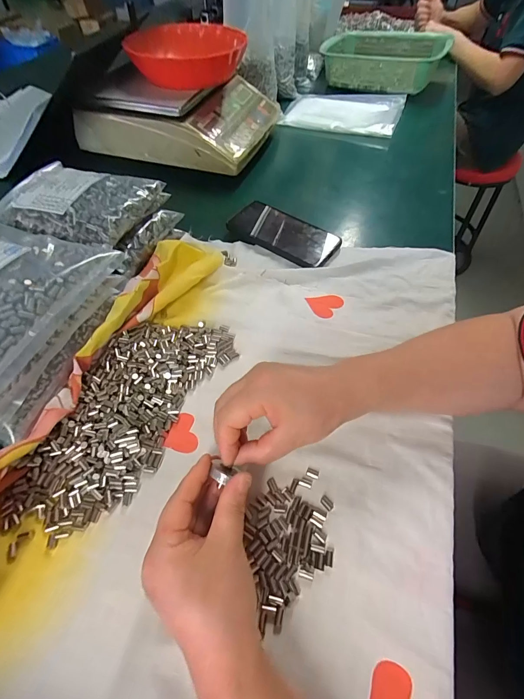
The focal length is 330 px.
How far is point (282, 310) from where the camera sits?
41.4cm

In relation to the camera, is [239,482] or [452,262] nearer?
[239,482]

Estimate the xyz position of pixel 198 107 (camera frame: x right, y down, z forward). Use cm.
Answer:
(-10.8, -41.3, 56.6)

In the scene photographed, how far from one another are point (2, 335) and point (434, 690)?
403mm

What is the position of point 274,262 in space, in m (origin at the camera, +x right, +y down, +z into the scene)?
(0.018, -0.124, 0.474)

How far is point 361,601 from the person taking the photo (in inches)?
9.64

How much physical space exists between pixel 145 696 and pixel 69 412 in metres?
0.22

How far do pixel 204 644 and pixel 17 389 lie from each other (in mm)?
252

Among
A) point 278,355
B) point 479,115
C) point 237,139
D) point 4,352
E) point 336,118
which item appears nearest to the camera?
point 4,352

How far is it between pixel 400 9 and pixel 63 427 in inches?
65.33

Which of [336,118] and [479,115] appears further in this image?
[479,115]

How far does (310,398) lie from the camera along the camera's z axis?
0.795ft

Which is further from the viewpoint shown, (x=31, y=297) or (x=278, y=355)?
(x=278, y=355)

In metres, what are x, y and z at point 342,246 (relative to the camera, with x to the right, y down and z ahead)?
(0.119, -0.153, 0.494)

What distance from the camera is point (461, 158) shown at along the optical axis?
47.02 inches

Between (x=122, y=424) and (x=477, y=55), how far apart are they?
1.20 m

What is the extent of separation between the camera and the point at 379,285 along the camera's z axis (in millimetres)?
440

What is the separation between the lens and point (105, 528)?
275 mm

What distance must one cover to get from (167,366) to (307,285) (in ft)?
0.68

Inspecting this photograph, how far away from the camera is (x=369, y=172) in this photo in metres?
0.63

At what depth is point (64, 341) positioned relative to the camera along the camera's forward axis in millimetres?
329

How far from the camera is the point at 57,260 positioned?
32.6 cm

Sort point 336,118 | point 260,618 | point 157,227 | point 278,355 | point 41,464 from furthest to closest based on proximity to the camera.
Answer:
point 336,118, point 157,227, point 278,355, point 41,464, point 260,618
